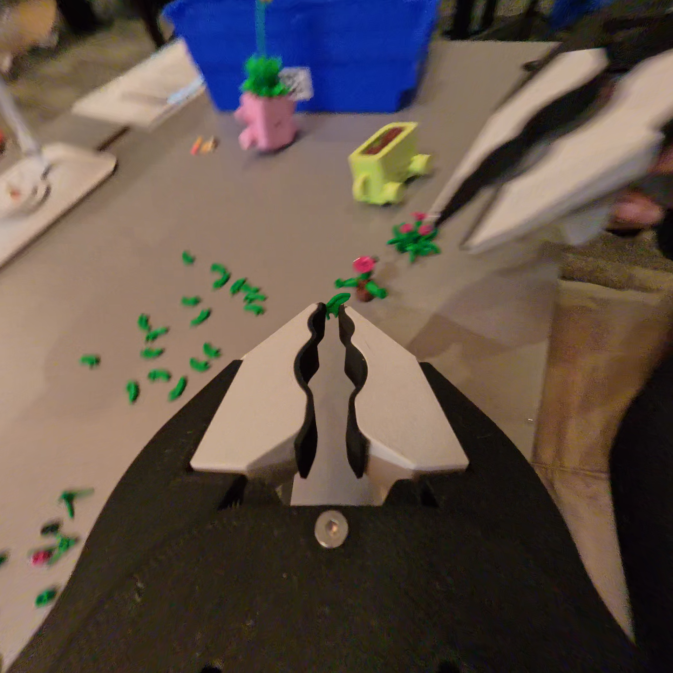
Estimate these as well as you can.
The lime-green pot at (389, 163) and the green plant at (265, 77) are 7 inches apart.
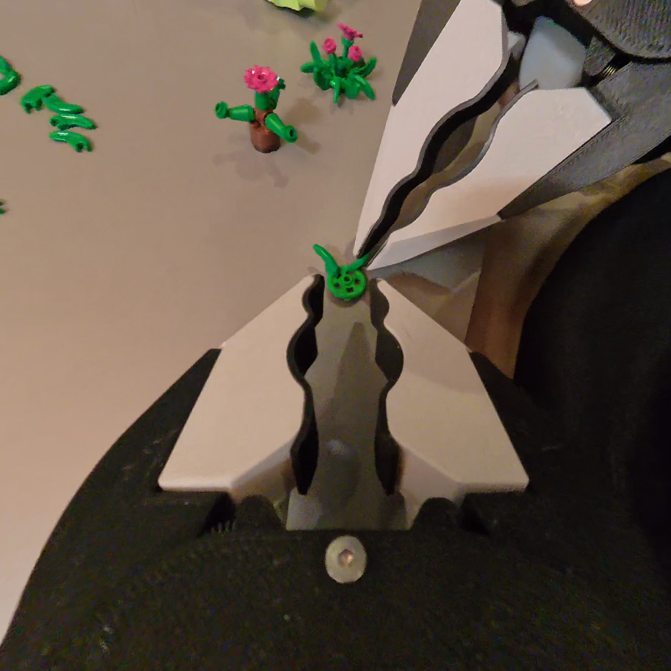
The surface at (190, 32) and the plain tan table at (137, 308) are 7 inches apart.
